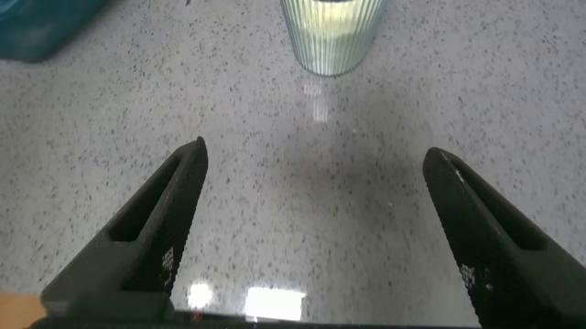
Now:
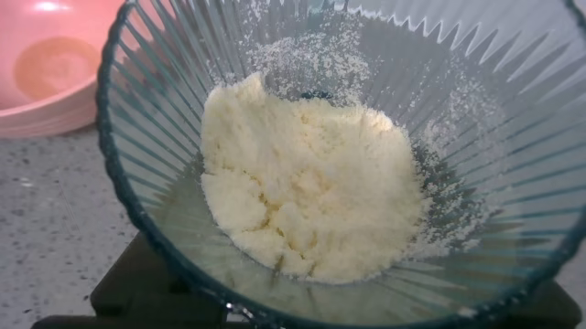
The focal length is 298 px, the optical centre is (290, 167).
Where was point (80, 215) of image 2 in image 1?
out of view
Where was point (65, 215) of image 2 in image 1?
out of view
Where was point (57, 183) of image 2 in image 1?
out of view
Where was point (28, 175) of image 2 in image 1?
out of view
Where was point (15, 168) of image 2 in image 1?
out of view
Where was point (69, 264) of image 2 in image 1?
out of view
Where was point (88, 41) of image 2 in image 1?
out of view
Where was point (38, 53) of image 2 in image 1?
out of view
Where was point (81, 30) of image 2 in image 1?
out of view
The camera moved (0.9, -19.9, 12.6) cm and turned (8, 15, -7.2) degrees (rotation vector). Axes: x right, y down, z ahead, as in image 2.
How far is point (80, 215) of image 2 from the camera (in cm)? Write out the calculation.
Same point in image 1: out of view, so can't triangulate
Estimated depth ~ 18.2 cm
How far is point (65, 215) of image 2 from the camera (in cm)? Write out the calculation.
Same point in image 1: out of view, so can't triangulate
Estimated depth ~ 18.0 cm
